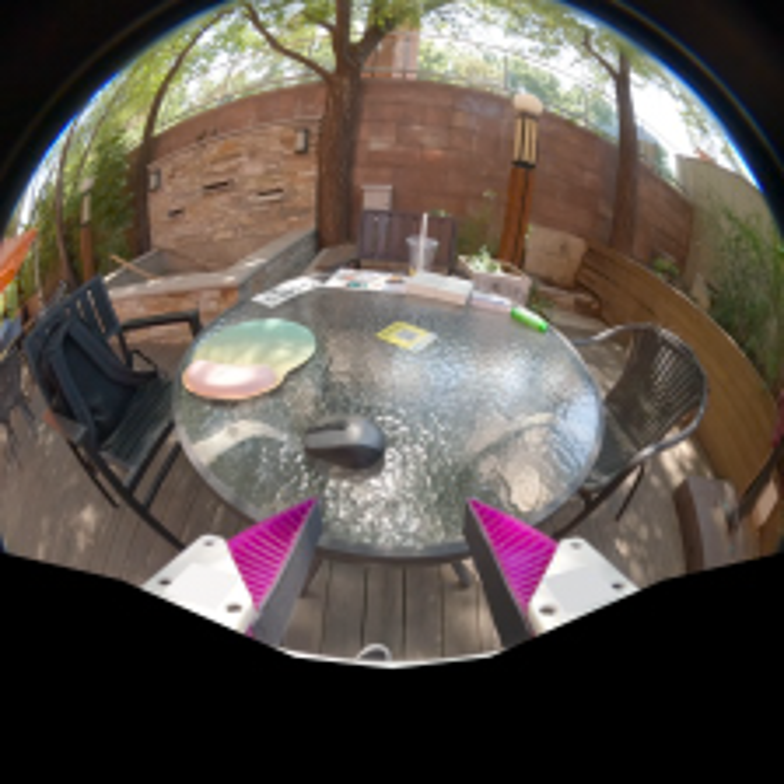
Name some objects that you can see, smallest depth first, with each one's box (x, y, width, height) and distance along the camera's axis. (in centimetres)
- black computer mouse: [304, 416, 81, 53]; 31.1 cm
- pastel mouse pad: [182, 318, 133, 81]; 45.8 cm
- yellow card: [378, 322, 60, 28]; 55.7 cm
- green marker: [511, 304, 39, 28]; 64.9 cm
- white box: [406, 273, 66, 31]; 71.4 cm
- white paper: [252, 276, 70, 32]; 73.2 cm
- clear plastic cup: [406, 234, 32, 39]; 77.7 cm
- white paper: [326, 270, 80, 24]; 78.6 cm
- black metal chair: [354, 210, 104, 63]; 135.4 cm
- potted plant: [458, 245, 74, 59]; 178.2 cm

